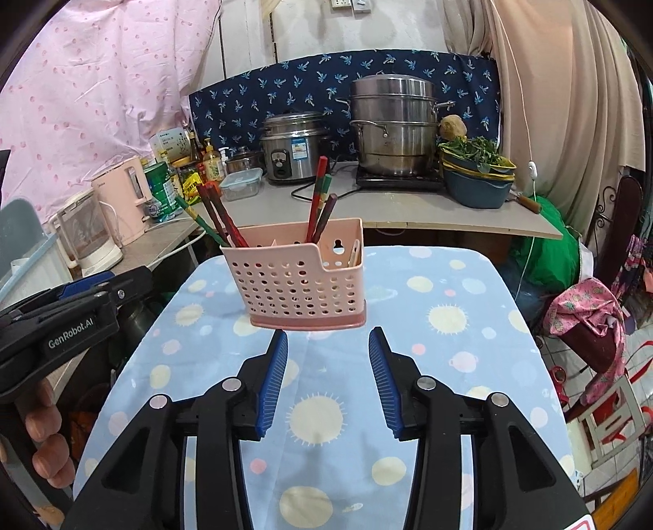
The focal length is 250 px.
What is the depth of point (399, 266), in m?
0.480
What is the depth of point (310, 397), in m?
0.282
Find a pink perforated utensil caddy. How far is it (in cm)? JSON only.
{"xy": [293, 285], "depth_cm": 33.1}
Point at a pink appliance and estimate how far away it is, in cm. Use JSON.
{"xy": [123, 192], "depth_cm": 53.7}
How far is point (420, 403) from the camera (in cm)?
7.0
